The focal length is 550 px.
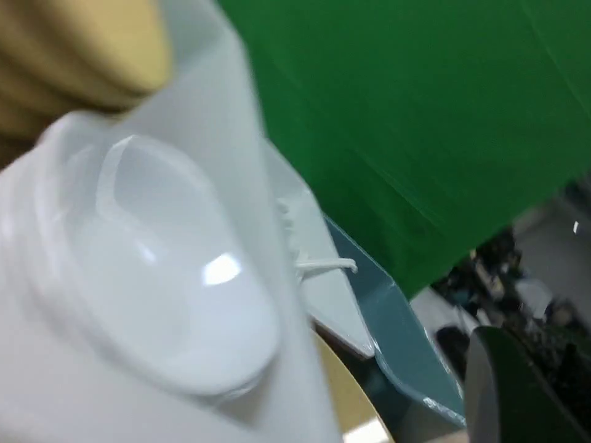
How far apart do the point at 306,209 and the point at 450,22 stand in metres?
0.285

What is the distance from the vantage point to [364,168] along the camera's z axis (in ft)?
2.545

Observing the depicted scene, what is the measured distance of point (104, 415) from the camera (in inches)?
6.50

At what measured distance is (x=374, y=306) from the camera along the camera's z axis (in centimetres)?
87.2

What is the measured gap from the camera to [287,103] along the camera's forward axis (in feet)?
2.340

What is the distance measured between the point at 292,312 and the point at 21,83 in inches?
6.59

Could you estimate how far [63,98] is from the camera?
0.253m

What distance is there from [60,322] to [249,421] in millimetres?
107

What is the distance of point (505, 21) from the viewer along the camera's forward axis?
59.4cm

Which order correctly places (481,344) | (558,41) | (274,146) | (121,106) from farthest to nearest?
(274,146)
(558,41)
(121,106)
(481,344)

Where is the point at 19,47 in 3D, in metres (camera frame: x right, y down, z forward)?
(-0.106, -0.067, 0.219)

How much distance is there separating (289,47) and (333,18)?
6.1 centimetres

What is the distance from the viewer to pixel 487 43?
614mm

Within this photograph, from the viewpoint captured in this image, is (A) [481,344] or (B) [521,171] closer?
(A) [481,344]

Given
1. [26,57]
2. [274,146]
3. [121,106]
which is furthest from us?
[274,146]

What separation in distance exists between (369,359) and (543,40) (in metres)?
0.388

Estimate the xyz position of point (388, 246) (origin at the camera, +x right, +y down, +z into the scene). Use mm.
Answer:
(145, 39, 862)

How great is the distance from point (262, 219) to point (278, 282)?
51mm

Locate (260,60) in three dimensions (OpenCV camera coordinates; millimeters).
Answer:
(-42, -193, 670)

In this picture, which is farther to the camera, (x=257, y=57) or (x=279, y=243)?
(x=257, y=57)

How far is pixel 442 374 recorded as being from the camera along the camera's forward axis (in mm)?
740

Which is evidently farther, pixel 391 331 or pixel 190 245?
pixel 391 331

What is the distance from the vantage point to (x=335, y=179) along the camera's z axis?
2.605ft
